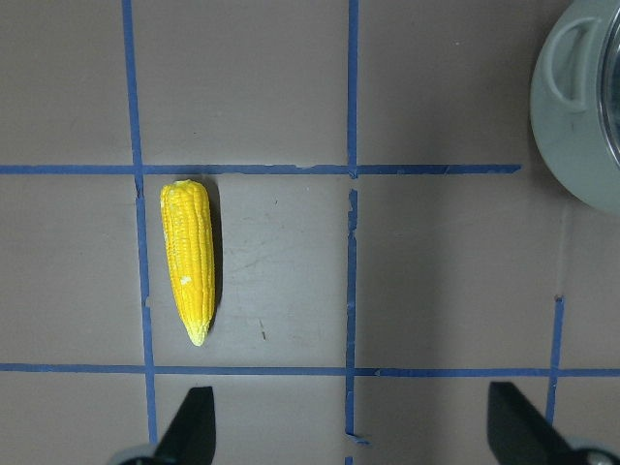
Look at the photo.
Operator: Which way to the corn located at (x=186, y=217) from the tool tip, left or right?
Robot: Left, I think.
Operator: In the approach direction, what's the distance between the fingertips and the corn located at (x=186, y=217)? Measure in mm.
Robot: About 312 millimeters along the axis.
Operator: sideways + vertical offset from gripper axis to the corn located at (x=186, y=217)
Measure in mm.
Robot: Shift 144 millimeters left and 42 millimeters up.
